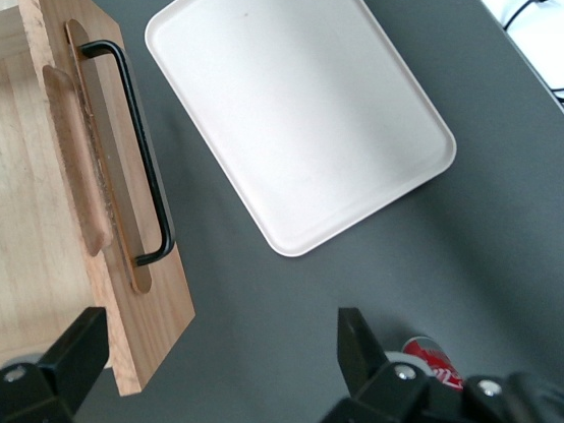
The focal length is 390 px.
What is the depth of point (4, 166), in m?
0.36
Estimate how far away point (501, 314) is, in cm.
49.5
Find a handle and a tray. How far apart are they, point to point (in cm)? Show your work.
Handle: pixel (149, 166), depth ~ 27.4 cm
Tray: pixel (309, 88), depth ~ 52.1 cm
Gap in the image plane ~ 19.1 cm
Depth gap = 52.1 - 27.4 = 24.7 cm
Distance = sqrt(gap in the image plane**2 + depth gap**2) = sqrt(19.1**2 + 24.7**2) = 31.2 cm
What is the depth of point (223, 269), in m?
0.55
